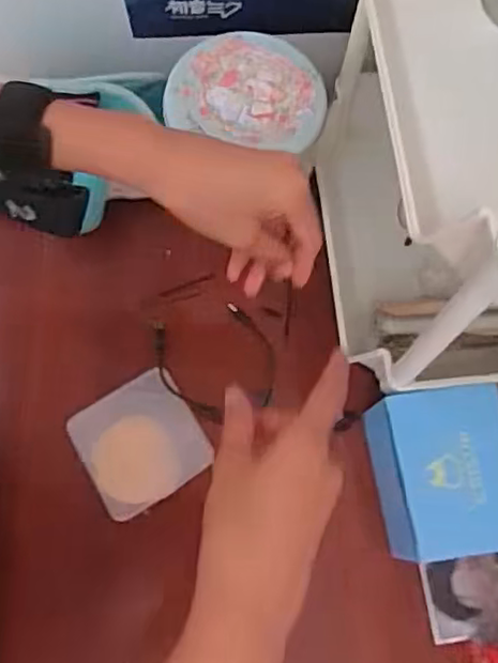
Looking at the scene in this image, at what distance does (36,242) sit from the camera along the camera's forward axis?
645 millimetres

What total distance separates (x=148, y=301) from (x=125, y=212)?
3.52 inches

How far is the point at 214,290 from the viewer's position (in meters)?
0.63

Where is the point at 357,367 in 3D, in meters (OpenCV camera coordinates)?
(0.096, 0.027, 0.606)

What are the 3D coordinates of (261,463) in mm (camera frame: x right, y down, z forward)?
(7, 63, 354)

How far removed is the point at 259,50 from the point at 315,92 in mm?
59

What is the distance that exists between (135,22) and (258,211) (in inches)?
14.20

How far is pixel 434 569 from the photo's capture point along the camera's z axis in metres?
0.58

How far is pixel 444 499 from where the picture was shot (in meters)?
0.52

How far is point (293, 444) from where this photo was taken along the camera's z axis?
358 millimetres

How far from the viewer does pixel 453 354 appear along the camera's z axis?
547mm

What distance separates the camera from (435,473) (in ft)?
1.70

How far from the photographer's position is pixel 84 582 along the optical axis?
588 mm

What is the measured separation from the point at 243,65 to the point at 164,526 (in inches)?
15.82

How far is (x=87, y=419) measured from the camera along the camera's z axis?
1.904 ft

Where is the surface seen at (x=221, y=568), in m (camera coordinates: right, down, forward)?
(-0.013, 0.103, 0.323)
